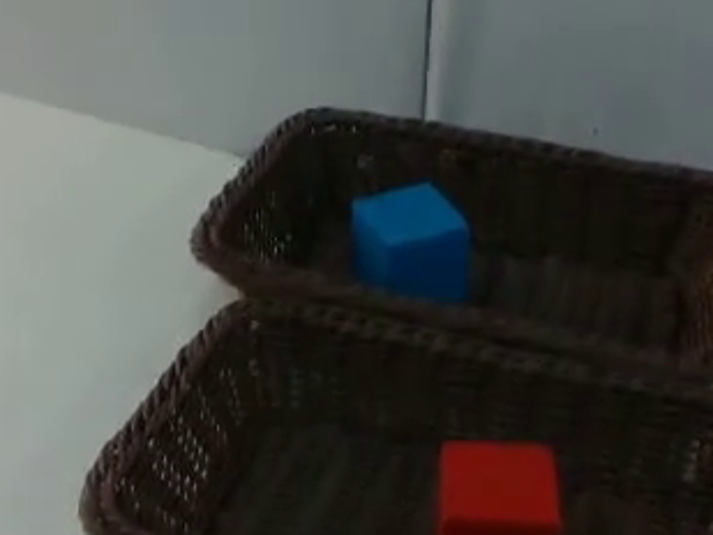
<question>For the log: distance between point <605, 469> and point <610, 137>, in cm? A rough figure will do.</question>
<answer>Approx. 24 centimeters.</answer>
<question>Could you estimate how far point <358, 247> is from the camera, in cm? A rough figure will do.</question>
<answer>Approx. 77 centimeters.</answer>
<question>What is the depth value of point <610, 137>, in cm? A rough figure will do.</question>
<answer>Approx. 83 centimeters.</answer>
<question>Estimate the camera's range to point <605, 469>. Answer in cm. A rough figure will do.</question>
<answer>Approx. 66 centimeters.</answer>
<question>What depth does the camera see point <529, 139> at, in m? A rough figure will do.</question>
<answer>Approx. 0.85 meters.</answer>
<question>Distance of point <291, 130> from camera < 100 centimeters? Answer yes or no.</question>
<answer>Yes.</answer>
